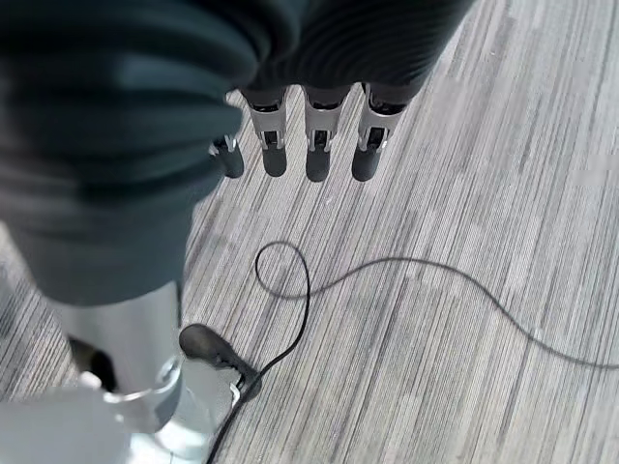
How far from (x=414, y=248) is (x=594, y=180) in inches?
16.25

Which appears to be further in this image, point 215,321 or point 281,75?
point 215,321

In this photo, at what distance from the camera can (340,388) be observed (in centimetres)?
59.1

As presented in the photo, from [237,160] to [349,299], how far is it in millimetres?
508

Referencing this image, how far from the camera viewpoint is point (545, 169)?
0.638 meters

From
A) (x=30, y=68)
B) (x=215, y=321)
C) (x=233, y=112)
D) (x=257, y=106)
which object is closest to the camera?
(x=30, y=68)

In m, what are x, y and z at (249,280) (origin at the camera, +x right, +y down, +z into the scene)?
(-0.090, 0.069, 0.605)

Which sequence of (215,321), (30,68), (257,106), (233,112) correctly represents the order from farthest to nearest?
1. (215,321)
2. (257,106)
3. (233,112)
4. (30,68)

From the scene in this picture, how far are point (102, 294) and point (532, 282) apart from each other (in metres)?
0.758

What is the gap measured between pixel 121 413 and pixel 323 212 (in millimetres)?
523

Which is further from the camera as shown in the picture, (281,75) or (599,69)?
(599,69)

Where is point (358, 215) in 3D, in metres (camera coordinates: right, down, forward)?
(0.132, -0.064, 0.627)

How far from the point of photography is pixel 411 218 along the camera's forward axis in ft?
2.057

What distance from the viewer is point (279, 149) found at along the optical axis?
176 mm

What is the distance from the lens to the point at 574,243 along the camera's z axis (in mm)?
622

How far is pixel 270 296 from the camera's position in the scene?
1.978 ft

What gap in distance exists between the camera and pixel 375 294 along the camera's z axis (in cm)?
61.2

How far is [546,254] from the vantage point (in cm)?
62.0

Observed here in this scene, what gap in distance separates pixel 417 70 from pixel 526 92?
0.799 m

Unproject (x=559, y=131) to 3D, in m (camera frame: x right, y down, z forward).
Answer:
(0.565, -0.243, 0.647)

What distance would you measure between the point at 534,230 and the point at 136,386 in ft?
2.492

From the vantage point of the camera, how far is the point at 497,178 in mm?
637
